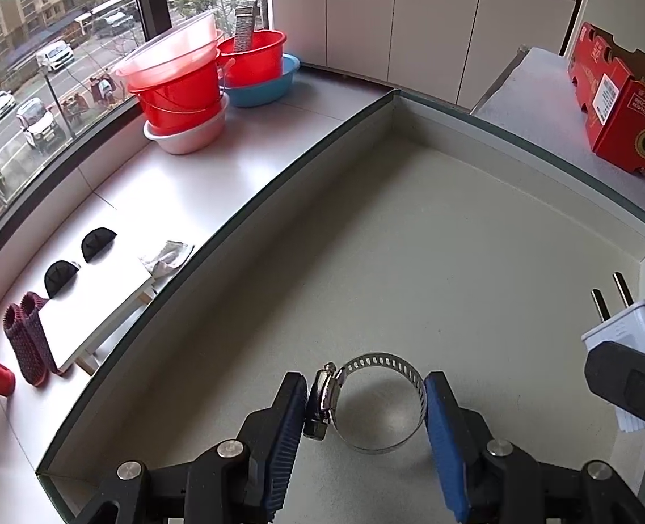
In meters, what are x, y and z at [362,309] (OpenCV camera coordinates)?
(0.017, 0.021, 0.151)

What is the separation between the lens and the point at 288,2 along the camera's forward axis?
3.765 ft

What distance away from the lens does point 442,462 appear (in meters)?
0.077

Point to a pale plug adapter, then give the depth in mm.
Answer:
(629, 327), 76 mm

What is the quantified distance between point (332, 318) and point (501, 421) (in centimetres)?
8.5

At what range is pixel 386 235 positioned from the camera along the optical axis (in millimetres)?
175

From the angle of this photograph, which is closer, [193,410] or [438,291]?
[193,410]

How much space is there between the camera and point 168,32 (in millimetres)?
895

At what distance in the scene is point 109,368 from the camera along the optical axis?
0.361 ft

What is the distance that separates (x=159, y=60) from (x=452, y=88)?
0.955 m

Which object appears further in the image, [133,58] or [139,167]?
[139,167]

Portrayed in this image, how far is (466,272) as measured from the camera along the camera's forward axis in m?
0.160

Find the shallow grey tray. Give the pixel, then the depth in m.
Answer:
[514,140], 0.180 m

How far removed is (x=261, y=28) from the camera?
1341 mm

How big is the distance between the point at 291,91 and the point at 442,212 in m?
1.332

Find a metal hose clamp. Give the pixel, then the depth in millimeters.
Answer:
[375,401], 121 millimeters

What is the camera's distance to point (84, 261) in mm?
634

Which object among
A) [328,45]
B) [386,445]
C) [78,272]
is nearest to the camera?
[386,445]

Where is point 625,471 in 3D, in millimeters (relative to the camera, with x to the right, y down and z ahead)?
(131, 90, 87)

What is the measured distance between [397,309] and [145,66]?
1.048 metres
